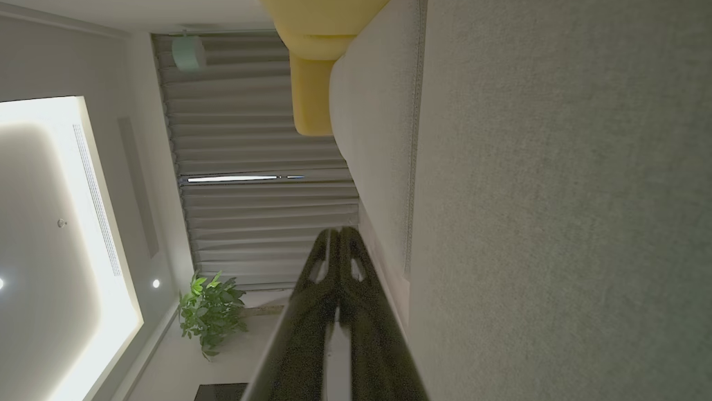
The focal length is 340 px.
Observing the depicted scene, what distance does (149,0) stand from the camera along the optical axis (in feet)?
6.51

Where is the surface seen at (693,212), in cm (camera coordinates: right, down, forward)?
(10.6, 0.4, 10.9)

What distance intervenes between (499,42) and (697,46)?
0.12 m

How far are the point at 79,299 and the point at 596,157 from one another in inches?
132.16

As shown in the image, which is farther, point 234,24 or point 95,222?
point 234,24

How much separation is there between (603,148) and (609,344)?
0.08m

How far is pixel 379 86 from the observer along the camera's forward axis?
2.199 feet

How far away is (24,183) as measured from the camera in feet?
6.74

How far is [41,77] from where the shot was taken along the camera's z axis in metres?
2.21

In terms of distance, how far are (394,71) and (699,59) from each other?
51.9cm

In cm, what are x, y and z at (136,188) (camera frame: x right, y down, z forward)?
(-224.6, -12.9, 334.4)

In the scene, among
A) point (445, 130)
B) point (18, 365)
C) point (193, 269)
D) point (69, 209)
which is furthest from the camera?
point (193, 269)

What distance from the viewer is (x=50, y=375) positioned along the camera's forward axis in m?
2.14

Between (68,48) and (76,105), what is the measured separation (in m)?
0.43

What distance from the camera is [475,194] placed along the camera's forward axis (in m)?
0.24

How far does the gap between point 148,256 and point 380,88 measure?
374.6 cm

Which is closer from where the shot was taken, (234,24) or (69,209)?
(69,209)

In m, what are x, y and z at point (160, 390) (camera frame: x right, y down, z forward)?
(-1.711, 1.673, 2.802)

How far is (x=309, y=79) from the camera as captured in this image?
2672 mm

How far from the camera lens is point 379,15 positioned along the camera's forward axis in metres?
0.74

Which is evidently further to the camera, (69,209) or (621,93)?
(69,209)

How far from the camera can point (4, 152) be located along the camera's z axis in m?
1.91

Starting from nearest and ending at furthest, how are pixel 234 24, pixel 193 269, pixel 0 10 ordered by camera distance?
1. pixel 0 10
2. pixel 234 24
3. pixel 193 269
